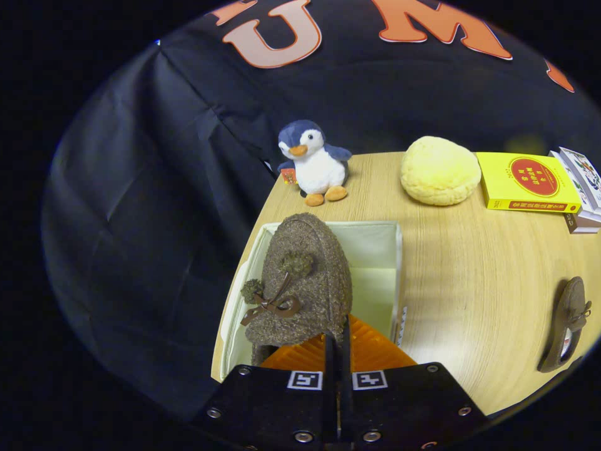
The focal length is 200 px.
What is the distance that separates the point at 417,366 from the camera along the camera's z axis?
0.182 feet

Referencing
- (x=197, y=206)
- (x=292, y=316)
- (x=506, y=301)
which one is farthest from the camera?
(x=197, y=206)

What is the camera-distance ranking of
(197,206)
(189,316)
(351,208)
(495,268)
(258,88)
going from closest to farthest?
(495,268), (351,208), (258,88), (189,316), (197,206)

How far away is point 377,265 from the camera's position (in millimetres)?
323

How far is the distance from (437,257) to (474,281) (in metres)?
0.090

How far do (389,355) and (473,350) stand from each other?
0.953 ft

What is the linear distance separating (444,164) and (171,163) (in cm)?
86.0

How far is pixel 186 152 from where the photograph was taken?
0.685 meters

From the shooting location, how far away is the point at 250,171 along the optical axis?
889mm

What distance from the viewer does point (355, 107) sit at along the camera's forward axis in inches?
19.87

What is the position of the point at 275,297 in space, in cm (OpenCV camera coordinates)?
(-1.9, 5.5, 13.1)

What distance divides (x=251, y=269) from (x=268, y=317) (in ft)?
0.506

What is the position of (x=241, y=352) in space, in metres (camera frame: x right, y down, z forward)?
(-0.089, 0.189, 0.218)

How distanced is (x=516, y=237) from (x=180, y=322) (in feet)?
3.474

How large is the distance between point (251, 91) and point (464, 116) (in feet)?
2.274

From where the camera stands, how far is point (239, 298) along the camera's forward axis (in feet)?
0.811

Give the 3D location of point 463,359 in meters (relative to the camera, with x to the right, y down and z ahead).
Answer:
(0.245, 0.249, 0.177)

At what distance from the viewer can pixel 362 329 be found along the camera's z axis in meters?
0.109

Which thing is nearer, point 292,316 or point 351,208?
point 292,316

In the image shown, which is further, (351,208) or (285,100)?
(285,100)

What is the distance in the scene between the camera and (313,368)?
0.248ft

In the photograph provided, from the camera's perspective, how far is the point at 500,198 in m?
0.254

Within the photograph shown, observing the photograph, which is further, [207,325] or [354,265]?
[207,325]
